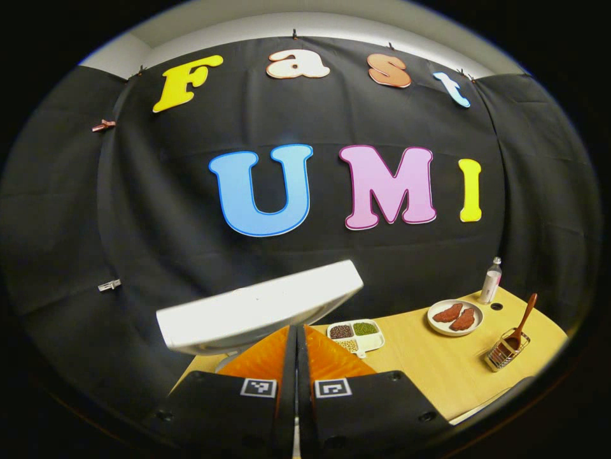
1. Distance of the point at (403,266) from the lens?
Estimated at 0.640 metres.
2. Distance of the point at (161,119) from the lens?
Estimated at 0.488 metres.
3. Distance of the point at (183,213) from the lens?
Estimated at 0.556 metres.
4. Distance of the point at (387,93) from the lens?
Estimated at 0.548 metres.
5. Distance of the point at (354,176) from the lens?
Estimated at 0.585 metres.
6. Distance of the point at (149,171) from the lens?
Estimated at 0.516 metres.
